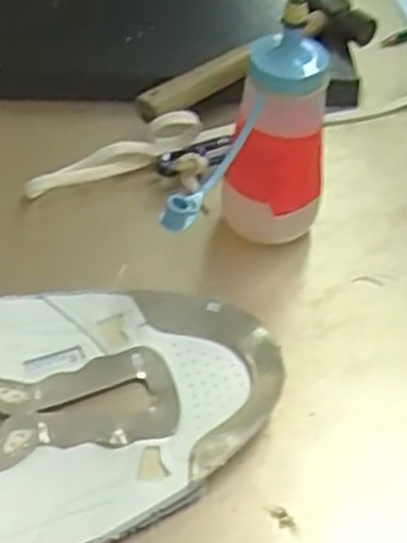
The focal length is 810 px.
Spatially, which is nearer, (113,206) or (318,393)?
(318,393)

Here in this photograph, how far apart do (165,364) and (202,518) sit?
10.2 centimetres

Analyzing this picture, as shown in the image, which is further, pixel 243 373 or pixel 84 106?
pixel 84 106

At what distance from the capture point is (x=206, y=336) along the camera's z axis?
0.487 metres

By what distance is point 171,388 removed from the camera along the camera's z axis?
18.27 inches

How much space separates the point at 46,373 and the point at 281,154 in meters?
0.191

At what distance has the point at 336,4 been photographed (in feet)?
2.222

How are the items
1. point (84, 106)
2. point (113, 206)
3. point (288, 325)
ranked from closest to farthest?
point (288, 325) < point (113, 206) < point (84, 106)

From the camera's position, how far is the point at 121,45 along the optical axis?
661mm

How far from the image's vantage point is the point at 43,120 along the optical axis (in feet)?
2.048

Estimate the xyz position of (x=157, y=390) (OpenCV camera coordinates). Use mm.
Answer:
(-26, 68, 461)

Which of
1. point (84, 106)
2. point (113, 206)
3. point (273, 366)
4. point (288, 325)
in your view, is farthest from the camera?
point (84, 106)

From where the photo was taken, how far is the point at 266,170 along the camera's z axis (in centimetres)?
50.5

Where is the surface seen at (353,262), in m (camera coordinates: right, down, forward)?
(0.100, -0.006, 0.544)

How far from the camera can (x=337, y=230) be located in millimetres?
562

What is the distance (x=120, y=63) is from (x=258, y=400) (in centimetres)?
34.4

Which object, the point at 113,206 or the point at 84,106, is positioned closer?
the point at 113,206

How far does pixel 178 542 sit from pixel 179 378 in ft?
0.345

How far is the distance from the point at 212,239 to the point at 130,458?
0.186 m

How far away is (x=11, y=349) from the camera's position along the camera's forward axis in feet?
1.546

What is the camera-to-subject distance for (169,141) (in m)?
0.596

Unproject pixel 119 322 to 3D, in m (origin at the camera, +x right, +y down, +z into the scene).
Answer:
(-0.050, 0.031, 0.488)

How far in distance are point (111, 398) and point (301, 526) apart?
128mm
